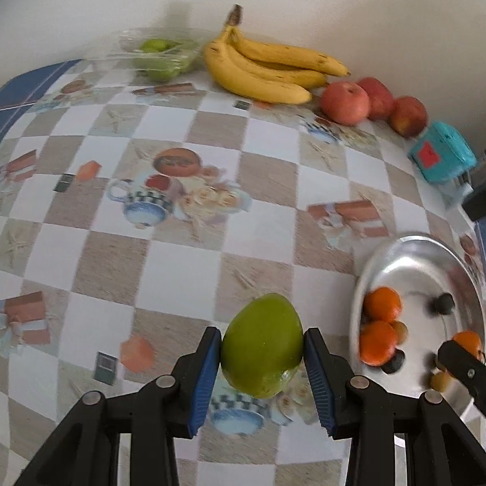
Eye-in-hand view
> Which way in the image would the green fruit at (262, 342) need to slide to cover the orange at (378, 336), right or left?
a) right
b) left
a)
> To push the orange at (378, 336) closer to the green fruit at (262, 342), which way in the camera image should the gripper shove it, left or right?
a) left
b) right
a)
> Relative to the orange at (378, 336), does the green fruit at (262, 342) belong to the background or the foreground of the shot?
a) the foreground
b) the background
a)
